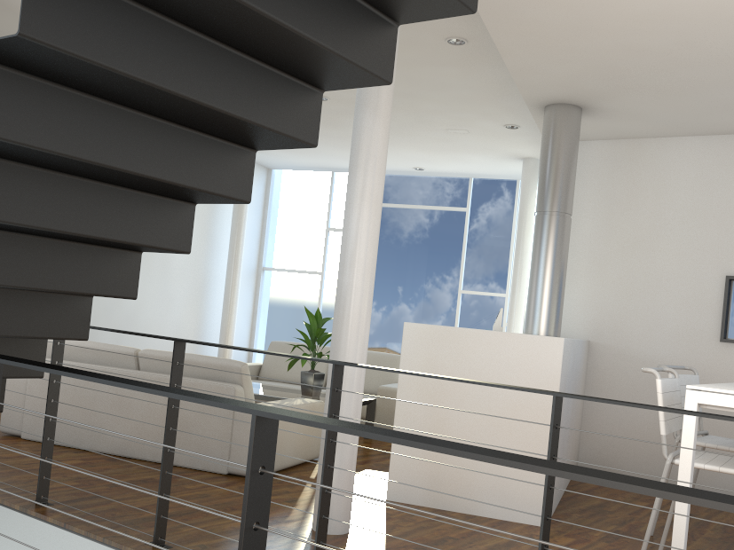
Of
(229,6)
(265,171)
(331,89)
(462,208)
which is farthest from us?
(265,171)

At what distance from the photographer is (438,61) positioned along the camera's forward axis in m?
4.72

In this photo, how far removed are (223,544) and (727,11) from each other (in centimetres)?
280

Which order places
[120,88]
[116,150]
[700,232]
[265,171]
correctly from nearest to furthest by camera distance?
[120,88]
[116,150]
[700,232]
[265,171]

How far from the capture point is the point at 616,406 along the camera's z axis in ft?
16.5

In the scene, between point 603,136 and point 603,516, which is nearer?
point 603,516

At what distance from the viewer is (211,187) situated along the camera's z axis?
234 centimetres

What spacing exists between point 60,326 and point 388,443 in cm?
299

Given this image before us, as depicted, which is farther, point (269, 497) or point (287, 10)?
point (287, 10)

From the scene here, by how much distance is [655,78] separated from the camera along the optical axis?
3.97m

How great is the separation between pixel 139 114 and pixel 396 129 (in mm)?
4529

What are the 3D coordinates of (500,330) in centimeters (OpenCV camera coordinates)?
(86, 36, 502)

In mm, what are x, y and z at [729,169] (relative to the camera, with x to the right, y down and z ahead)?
(2236, -650, 4797)

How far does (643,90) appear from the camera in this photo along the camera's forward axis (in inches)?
165

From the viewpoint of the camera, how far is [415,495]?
3.62 meters

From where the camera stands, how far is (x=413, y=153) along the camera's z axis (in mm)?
7351

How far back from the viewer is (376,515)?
3.35 meters

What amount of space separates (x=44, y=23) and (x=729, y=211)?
4254 mm

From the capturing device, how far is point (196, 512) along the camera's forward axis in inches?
124

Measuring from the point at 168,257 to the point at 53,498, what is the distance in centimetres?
430

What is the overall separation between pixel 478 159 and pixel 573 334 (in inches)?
99.0

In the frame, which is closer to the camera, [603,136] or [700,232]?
[700,232]

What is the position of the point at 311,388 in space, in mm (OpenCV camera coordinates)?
(-365, 753, 5226)
